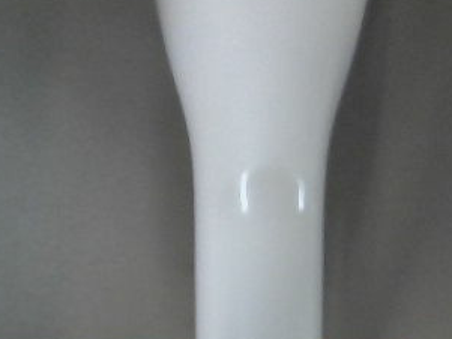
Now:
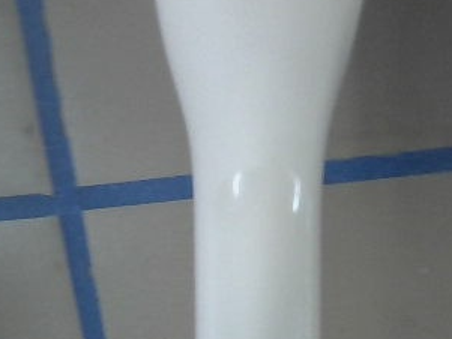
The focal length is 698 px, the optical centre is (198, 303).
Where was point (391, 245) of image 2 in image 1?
out of view
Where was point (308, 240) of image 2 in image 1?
moved
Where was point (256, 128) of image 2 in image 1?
moved
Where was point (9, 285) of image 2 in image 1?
out of view
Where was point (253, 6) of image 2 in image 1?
moved
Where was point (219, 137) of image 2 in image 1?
moved
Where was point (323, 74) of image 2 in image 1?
moved
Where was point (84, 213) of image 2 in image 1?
out of view
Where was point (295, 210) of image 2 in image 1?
moved
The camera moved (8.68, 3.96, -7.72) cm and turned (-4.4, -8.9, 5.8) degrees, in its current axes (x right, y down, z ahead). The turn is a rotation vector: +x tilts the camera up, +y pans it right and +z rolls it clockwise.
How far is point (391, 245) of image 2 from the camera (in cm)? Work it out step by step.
Match in image 1: out of view, so can't triangulate
Estimated depth ≈ 28.3 cm
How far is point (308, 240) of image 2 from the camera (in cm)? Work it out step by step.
Match in image 1: it moved, so can't triangulate
Estimated depth ≈ 12.1 cm
